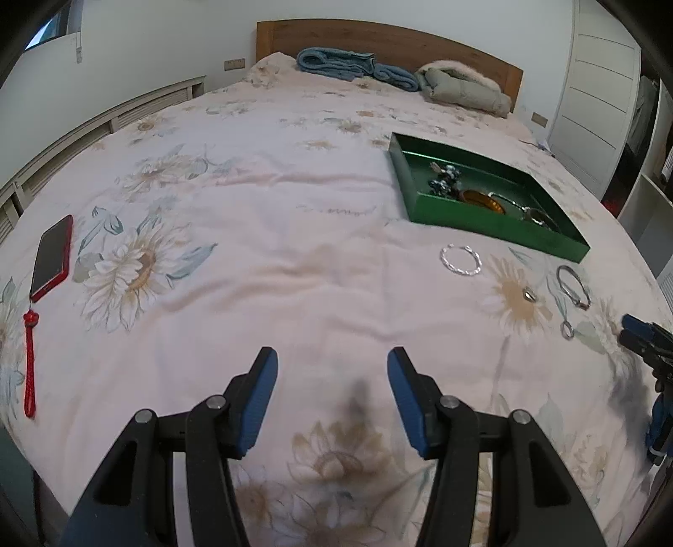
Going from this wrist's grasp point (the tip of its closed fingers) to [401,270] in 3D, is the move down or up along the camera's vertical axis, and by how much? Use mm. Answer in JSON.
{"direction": "up", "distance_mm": 45}

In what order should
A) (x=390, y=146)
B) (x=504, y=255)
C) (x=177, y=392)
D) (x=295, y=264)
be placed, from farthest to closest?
(x=390, y=146) → (x=504, y=255) → (x=295, y=264) → (x=177, y=392)

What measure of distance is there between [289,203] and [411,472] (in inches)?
10.16

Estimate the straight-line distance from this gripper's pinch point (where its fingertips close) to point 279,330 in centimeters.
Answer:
4.9

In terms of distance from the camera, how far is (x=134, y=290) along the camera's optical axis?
179mm

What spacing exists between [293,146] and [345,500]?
1.456 ft

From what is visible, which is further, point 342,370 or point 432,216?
point 432,216

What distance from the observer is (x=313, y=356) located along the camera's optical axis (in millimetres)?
155

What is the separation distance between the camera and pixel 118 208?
10.00 inches

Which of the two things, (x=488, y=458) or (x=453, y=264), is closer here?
(x=488, y=458)

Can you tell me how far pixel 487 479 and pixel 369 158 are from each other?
15.87 inches

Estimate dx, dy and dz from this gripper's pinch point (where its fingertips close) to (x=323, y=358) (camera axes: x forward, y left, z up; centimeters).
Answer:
(2.4, 0.6, -1.1)

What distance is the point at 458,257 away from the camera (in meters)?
0.22

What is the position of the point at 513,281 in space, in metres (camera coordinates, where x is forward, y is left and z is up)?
(0.206, -0.174, 0.002)

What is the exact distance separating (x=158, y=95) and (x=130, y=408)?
69.91 inches

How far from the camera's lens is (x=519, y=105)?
1.22 metres

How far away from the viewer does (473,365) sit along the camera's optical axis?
0.502 feet

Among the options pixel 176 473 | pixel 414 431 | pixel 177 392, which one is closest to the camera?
pixel 414 431

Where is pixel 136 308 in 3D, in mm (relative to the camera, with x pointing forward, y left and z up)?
(169, 163, -20)

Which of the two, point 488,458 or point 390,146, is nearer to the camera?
point 488,458

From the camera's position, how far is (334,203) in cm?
26.5

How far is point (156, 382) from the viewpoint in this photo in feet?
0.44

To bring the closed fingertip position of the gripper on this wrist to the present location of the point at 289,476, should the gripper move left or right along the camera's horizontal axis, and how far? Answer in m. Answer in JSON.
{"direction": "left", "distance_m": 0.023}

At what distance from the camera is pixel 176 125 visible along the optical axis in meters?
0.49

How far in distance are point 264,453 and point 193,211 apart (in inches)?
9.72

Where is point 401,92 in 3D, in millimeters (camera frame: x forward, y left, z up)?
(1055, -360, 1007)

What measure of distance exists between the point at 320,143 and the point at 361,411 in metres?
0.41
